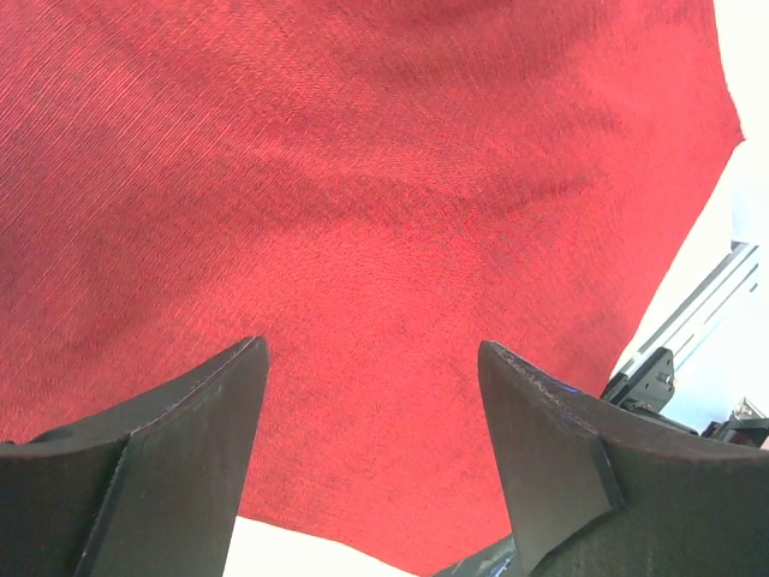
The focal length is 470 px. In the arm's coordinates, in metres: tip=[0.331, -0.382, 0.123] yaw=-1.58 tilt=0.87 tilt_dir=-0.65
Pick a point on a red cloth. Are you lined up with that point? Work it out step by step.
Red cloth: at (377, 185)
Where the gripper would land if lowered straight down: (256, 293)
Gap right in the image: about 0.068 m
Gap up in the image: about 0.051 m
Image right, in the arm's axes = (cos(yaw), sin(yaw)) = (cos(-1.58), sin(-1.58)) = (-0.009, -1.000)
Image up, in the arm's axes = (-sin(yaw), cos(yaw)) = (1.000, -0.009)
Move = gap right * image right + gap up * image up = 0.068 * (-0.009, -1.000) + 0.051 * (1.000, -0.009) = (0.050, -0.068) m
New position = tip + move = (0.331, -0.382) + (0.050, -0.068) = (0.381, -0.450) m
Distance to move = sqrt(0.050^2 + (-0.068)^2) = 0.084 m
Lined up (within 0.02 m)? 0.084 >= 0.02, so no
